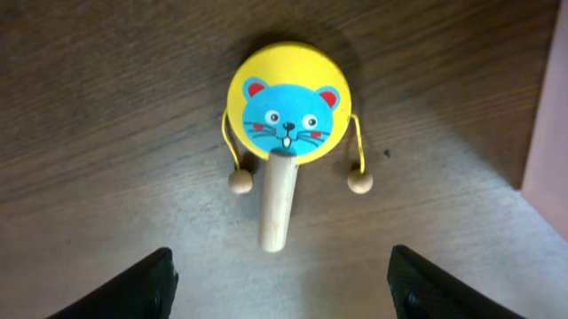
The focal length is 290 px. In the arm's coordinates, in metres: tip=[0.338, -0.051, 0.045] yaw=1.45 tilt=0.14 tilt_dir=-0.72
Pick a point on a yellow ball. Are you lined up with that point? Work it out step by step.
Yellow ball: pixel (359, 181)
Going straight down, the gripper lands at: (290, 183)
Offset right in the image ≈ 0.033 m
Offset up in the image ≈ -0.003 m
Image right, in the arm's axes = (cos(yaw), sin(yaw)) = (cos(1.45), sin(1.45)) = (0.121, 0.993)
Image up, in the arm's axes = (-sin(yaw), cos(yaw)) = (-0.993, 0.121)
Move = offset right * image right + offset up * image up = 0.033 * (0.121, 0.993) + (-0.003) * (-0.993, 0.121) = (0.007, 0.032) m
Goal = tip + move = (0.338, -0.051) + (0.007, 0.032) = (0.345, -0.019) m
Length of the move = sqrt(0.007^2 + 0.032^2) = 0.033 m
Lined up (within 0.02 m)? 0.033 >= 0.02, so no
